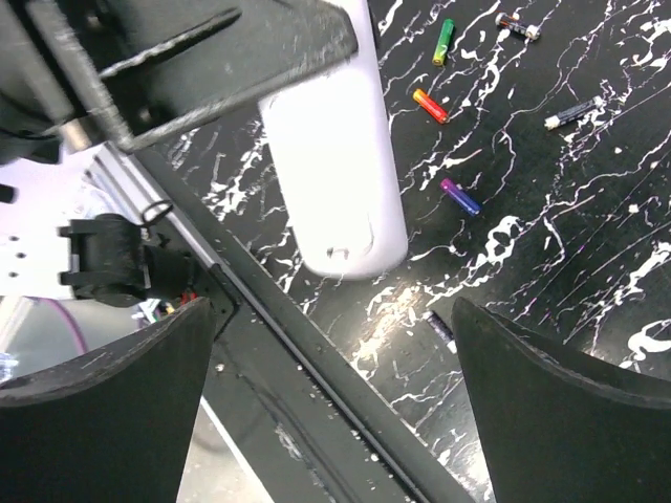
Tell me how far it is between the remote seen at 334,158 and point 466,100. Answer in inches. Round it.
12 in
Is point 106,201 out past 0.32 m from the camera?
yes
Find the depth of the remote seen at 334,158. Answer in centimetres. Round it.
14 cm
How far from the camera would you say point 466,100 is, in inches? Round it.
15 in
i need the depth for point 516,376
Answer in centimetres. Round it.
10 cm
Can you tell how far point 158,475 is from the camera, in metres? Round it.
0.10 m
